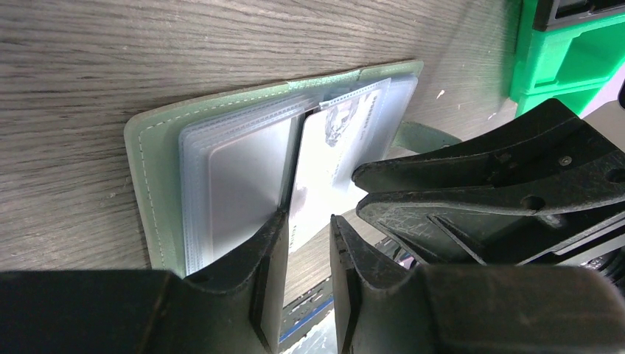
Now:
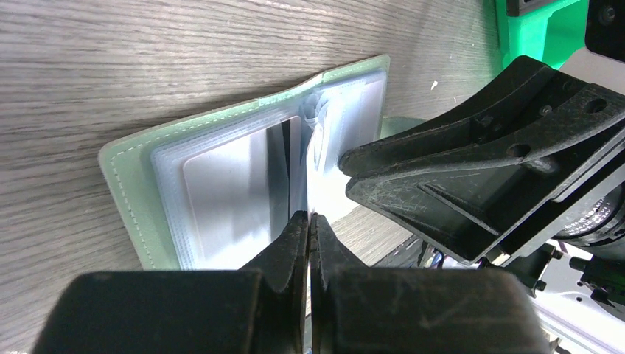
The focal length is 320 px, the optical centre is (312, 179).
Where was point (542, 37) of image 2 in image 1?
[562, 54]
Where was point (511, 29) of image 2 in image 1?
[534, 42]
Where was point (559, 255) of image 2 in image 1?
hidden
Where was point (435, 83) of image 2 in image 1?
[442, 92]
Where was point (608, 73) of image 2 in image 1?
out of view
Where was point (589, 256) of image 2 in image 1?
hidden
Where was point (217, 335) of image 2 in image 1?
on the gripper
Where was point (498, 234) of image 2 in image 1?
hidden
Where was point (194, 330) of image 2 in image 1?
on the gripper
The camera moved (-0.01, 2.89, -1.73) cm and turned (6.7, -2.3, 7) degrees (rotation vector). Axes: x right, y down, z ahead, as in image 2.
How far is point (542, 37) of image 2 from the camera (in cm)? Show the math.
In image 1: (562, 54)
Lens distortion: small
Corrected for the turn = (562, 54) rotated by (-6.7, 2.3, -7) degrees = (557, 63)
Parallax in y = 63 − 37 = 26 px
Pixels from centre = 63 − 179 = -116 px
Depth = (focal length × move down − pixels from centre × move ahead) ÷ parallax = (320 × 2.89 − (-116) × (-1.73)) ÷ 26 = (924.8 − 200.68) ÷ 26 = 724.12 ÷ 26 = 27.9 cm
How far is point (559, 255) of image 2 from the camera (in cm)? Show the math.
In image 1: hidden, so can't triangulate
Estimated depth ≈ 40.8 cm
